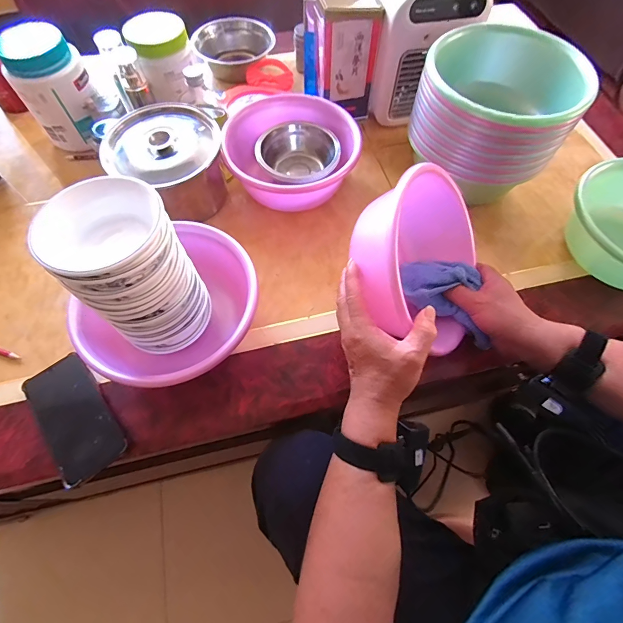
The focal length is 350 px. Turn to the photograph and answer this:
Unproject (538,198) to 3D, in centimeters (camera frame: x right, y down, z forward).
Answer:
(41.4, -20.5, 64.6)

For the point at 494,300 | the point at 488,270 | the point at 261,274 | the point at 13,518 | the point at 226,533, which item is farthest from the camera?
the point at 226,533

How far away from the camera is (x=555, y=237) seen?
1.972ft

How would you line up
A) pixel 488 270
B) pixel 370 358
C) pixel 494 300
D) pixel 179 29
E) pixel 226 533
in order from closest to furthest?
pixel 370 358 < pixel 494 300 < pixel 488 270 < pixel 179 29 < pixel 226 533

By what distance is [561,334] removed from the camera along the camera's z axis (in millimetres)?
398

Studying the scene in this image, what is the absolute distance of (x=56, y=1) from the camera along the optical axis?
1.380 metres

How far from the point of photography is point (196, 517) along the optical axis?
0.890m

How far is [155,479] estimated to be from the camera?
2.473 feet

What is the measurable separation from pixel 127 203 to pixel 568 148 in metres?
0.816

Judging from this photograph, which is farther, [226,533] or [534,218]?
[226,533]

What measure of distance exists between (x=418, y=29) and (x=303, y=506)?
724 millimetres

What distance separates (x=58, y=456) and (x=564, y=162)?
3.162ft

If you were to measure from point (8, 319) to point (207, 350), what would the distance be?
0.313 meters

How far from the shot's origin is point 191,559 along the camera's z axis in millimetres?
849

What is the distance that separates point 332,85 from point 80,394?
0.663 m

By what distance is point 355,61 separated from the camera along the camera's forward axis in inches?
25.21

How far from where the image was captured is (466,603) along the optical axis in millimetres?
406

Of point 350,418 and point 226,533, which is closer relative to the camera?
point 350,418

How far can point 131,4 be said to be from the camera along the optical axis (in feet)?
4.688

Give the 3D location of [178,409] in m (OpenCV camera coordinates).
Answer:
(-0.175, 0.129, 0.465)

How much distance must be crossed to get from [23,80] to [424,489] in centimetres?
106.7

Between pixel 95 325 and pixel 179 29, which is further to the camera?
pixel 179 29

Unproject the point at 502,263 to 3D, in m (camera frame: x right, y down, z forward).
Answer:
(0.311, -0.078, 0.577)
